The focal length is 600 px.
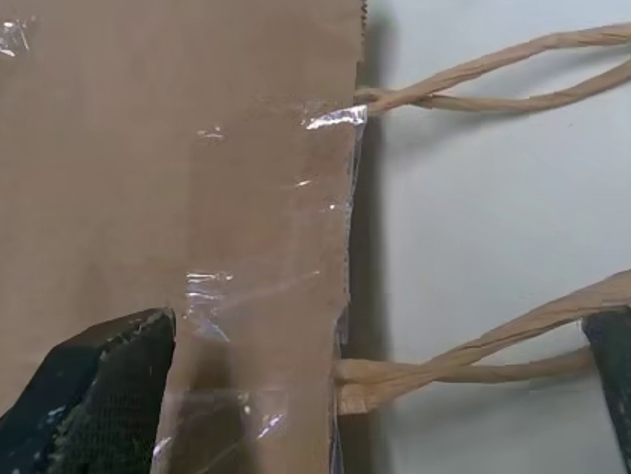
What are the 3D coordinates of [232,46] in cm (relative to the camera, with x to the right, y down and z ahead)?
(-2.0, -4.6, 14.7)

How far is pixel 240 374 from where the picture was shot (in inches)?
4.11

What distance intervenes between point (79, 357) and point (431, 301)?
0.231 ft

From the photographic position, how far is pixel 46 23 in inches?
6.23

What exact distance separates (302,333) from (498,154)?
0.063m

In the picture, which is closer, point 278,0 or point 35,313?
point 35,313

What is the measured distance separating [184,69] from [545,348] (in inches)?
4.00

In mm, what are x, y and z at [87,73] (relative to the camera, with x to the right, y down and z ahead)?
(-55, -39, 147)

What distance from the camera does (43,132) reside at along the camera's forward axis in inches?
5.47

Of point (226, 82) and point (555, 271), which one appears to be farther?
point (226, 82)

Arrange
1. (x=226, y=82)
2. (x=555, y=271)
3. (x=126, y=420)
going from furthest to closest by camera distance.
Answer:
(x=226, y=82), (x=555, y=271), (x=126, y=420)

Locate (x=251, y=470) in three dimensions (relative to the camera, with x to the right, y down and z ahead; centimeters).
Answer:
(-1.0, 3.8, 9.5)

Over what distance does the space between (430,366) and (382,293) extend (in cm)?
2.6

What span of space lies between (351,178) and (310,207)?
0.035 ft

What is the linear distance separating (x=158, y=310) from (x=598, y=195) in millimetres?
85

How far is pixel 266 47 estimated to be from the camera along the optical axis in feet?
0.480

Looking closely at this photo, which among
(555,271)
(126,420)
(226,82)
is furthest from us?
(226,82)

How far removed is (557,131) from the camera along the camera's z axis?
0.129 meters

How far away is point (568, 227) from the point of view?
0.378 ft

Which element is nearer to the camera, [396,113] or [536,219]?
[536,219]

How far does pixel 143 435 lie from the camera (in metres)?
0.084

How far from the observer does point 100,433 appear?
2.82 inches

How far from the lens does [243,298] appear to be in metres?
0.113
